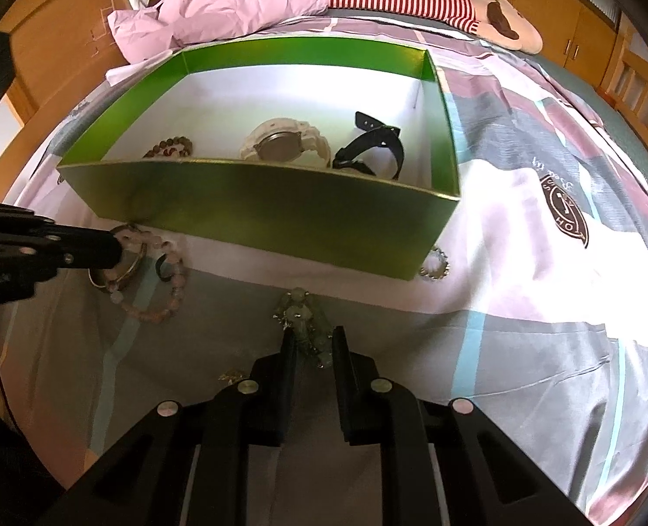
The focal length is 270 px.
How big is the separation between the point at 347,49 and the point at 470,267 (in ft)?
0.732

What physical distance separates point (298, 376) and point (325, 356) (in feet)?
0.057

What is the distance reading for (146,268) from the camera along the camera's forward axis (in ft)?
0.523

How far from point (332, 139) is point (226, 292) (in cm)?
15.2

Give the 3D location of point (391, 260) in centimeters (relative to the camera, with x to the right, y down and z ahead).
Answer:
(3.5, -0.1, 13.6)

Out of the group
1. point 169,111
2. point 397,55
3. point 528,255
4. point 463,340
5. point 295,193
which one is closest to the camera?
point 295,193

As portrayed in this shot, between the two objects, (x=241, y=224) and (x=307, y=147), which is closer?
(x=241, y=224)

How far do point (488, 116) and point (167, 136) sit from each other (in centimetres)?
34.9

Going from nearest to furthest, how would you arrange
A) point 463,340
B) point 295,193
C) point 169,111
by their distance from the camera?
point 295,193 → point 463,340 → point 169,111

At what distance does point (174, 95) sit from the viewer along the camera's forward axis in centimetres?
23.3

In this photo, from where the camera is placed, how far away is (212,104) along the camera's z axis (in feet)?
0.837

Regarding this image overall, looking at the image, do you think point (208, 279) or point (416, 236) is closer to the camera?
point (416, 236)

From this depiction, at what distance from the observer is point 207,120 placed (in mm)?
238

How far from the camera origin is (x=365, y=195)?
0.100 metres

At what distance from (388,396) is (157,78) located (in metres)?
0.335

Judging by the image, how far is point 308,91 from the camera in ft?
0.820

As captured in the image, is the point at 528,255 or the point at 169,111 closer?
the point at 528,255

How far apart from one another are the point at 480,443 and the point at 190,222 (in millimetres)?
179

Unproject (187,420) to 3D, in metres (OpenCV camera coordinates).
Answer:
(-0.040, 0.047, 0.062)

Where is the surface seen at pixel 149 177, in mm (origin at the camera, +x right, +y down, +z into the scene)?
(-92, -46, 115)

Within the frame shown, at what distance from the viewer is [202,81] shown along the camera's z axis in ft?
0.814

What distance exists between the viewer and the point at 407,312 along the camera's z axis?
142 millimetres

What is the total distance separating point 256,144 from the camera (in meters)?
0.166
